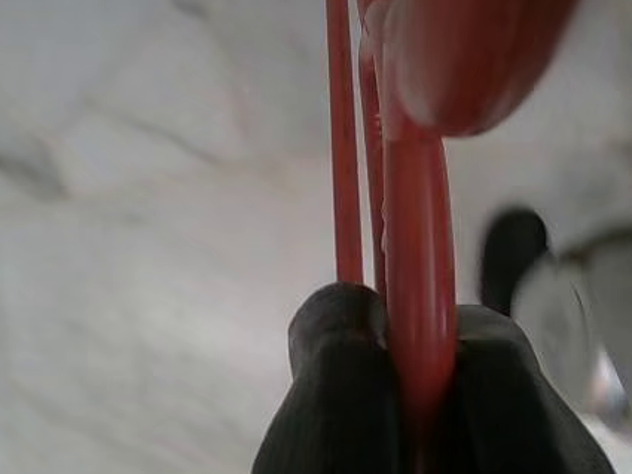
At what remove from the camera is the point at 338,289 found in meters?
0.09

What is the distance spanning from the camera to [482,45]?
0.07m

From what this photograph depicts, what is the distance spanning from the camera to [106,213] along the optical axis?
641mm

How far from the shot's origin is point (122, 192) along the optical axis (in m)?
0.64

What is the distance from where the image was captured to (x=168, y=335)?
65.7 cm

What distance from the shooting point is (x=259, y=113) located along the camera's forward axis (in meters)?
0.61

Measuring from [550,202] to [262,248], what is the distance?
0.969 ft

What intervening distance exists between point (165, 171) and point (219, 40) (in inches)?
5.53

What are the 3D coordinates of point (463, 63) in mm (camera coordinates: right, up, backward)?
(16, 19, -67)

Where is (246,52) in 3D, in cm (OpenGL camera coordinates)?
(-6.7, 18.0, -60.3)

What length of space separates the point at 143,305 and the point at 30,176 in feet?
0.58

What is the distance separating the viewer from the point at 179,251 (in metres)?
0.64

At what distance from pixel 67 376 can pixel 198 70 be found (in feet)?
1.20

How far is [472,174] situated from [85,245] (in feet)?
1.33

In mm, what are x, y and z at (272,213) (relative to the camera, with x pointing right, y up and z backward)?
(-43, 24, -625)

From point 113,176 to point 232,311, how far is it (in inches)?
7.27

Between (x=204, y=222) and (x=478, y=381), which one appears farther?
(x=204, y=222)

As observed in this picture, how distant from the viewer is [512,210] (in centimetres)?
59.8

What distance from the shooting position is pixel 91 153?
0.63 metres

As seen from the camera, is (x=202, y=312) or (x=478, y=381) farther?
(x=202, y=312)
